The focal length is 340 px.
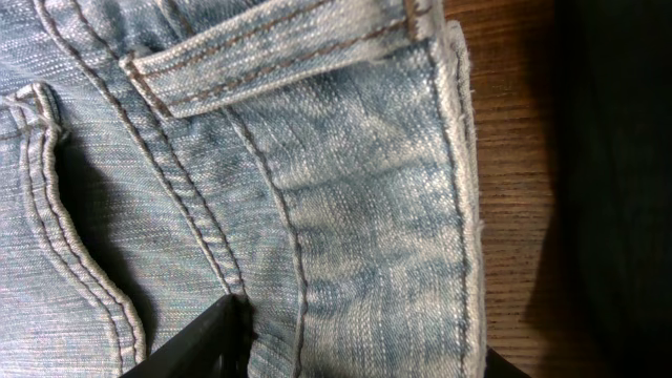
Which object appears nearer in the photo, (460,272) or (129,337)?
(460,272)

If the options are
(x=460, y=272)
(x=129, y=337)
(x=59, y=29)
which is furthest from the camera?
(x=129, y=337)

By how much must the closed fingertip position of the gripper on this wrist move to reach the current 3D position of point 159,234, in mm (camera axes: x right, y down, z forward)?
(-55, -20, 13)

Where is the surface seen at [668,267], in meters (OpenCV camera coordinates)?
(0.068, 0.016, 0.068)

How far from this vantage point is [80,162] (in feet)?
0.367

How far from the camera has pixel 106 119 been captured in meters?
0.100

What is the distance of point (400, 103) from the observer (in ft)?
0.204

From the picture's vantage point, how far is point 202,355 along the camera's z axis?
0.214 feet

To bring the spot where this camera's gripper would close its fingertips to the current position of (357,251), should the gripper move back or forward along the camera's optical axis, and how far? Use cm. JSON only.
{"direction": "back", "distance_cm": 2.0}

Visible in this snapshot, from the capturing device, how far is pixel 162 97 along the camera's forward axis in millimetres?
85

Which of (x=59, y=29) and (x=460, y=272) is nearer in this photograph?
(x=460, y=272)

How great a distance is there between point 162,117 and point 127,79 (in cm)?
1.3

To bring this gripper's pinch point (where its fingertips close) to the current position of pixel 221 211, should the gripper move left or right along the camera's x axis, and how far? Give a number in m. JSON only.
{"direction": "left", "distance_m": 0.031}

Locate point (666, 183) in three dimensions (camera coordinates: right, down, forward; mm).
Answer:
(67, -1, 67)

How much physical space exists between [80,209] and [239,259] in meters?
0.065

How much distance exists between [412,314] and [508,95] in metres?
0.064

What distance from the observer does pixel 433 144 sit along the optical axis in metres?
0.063

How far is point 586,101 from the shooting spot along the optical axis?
79 millimetres

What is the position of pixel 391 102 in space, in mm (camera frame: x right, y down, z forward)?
(11, -16, 63)

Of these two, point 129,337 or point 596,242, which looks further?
point 129,337

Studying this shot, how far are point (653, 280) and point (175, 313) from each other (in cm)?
12.7

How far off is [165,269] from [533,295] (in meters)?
0.109

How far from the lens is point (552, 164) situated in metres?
0.089

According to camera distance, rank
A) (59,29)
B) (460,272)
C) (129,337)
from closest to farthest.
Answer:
(460,272) → (59,29) → (129,337)

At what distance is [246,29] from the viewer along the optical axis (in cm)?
6.7

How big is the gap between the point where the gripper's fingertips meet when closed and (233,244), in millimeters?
34

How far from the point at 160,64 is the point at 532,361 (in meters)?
0.121
